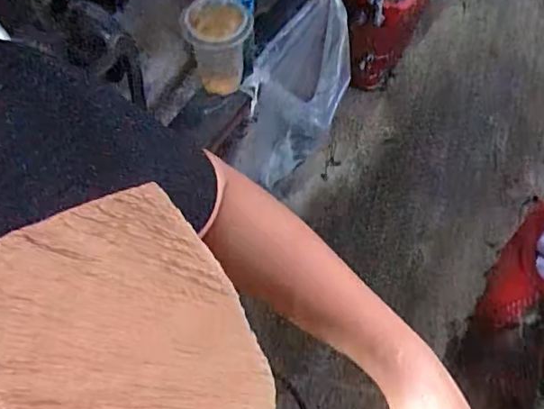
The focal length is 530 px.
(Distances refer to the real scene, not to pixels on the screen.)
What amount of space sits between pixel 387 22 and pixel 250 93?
0.68 metres

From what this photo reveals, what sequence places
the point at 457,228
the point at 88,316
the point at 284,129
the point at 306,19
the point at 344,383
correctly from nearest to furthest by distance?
the point at 88,316 < the point at 306,19 < the point at 284,129 < the point at 344,383 < the point at 457,228

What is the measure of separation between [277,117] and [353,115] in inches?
25.95

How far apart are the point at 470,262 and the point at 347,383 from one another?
52.9 cm

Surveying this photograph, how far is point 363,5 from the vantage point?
136.3 centimetres

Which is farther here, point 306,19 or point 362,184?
point 362,184

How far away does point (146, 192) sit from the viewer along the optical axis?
25.9 centimetres

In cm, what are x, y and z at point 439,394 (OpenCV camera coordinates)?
(11.4, 12.9, 36.4)

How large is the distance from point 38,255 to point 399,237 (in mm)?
1469

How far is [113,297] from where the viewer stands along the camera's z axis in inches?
9.99

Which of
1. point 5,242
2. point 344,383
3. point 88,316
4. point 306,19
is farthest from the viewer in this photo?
point 344,383

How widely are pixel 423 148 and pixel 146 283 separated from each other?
1491 millimetres

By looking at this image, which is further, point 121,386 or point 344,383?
point 344,383

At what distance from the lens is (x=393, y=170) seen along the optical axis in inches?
64.88

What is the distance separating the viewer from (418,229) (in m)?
1.61

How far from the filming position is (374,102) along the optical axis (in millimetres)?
1648

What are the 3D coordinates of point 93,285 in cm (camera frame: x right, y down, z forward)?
(-8.2, 3.7, 24.6)

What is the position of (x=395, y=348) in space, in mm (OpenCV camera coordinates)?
(85, 98, 367)

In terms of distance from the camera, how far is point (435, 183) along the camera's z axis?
64.32 inches

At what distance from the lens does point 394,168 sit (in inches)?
64.78

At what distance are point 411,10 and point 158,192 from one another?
1.28 m

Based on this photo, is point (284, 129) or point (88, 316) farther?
point (284, 129)

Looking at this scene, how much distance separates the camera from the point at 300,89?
3.502ft
